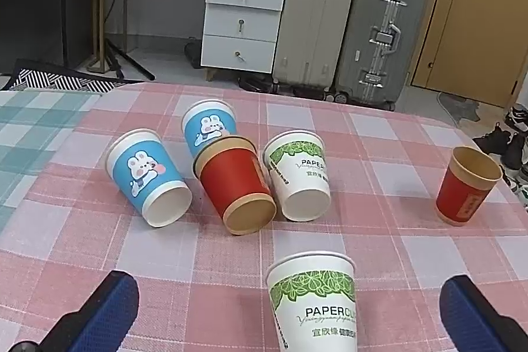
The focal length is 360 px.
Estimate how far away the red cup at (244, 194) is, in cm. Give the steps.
Physical span ≈ 10.1 cm
Opposite edges: (214, 142), (263, 226)
Apparent span = √((263 − 214)² + (226 − 142)²) = 97 px
Distance = focal length × physical span / apparent span = 360 × 10.1 / 97 = 37.5 cm
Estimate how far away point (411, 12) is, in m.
1.507
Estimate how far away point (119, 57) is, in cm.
187.2
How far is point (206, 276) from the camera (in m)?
0.316
